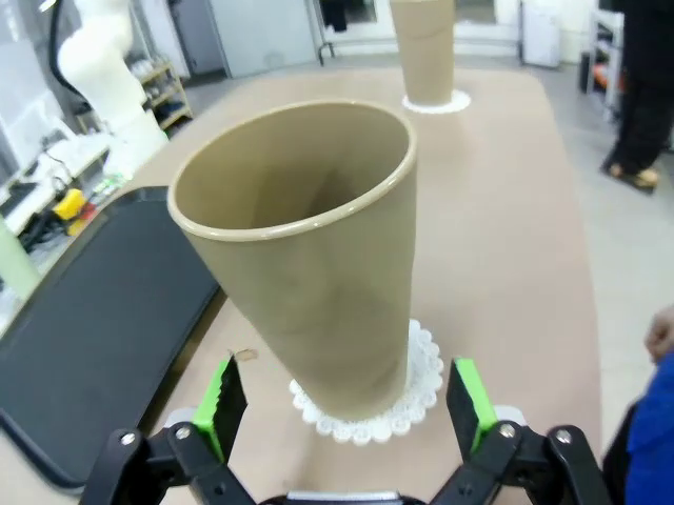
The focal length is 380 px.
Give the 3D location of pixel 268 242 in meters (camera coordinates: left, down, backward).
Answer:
(0.019, -0.005, -0.094)

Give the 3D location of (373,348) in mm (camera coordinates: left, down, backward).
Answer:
(-12, 34, -148)

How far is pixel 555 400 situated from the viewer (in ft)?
0.63

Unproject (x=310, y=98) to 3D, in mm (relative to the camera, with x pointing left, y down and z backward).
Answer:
(54, -272, -593)

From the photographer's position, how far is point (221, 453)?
0.322 feet

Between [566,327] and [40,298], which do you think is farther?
[40,298]

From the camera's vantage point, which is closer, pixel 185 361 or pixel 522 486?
pixel 522 486

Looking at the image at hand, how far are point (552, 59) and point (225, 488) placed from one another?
3.92 metres

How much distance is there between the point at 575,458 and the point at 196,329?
0.873ft

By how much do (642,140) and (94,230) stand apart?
2.17m

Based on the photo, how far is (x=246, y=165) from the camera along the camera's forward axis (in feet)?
0.50

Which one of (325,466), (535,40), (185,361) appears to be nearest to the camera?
(325,466)

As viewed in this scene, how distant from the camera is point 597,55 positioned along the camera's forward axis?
2114mm

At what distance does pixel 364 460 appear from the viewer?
0.19 metres

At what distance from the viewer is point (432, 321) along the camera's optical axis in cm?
25.0

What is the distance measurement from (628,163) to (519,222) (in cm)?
191.5

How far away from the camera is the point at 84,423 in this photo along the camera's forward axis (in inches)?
8.91

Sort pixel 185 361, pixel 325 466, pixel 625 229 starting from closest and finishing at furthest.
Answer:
pixel 325 466 < pixel 185 361 < pixel 625 229

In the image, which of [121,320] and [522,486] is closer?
[522,486]

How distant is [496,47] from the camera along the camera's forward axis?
3.11 metres

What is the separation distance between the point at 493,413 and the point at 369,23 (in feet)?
13.21

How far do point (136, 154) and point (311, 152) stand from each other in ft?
2.23

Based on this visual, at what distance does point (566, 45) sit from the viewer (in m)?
2.83
